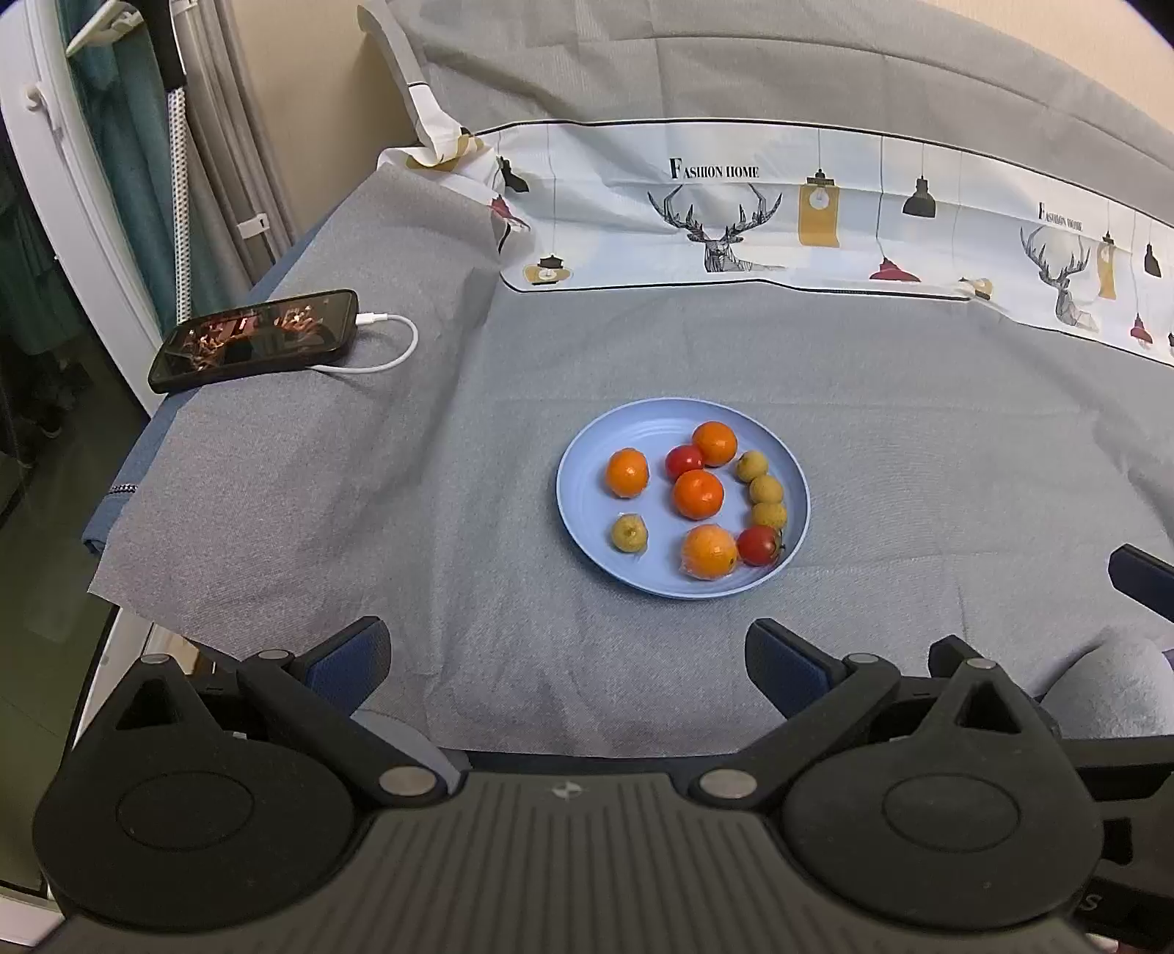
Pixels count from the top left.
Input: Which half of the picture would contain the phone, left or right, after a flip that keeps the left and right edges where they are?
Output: Left.
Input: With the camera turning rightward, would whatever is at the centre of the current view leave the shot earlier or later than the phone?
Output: Later.
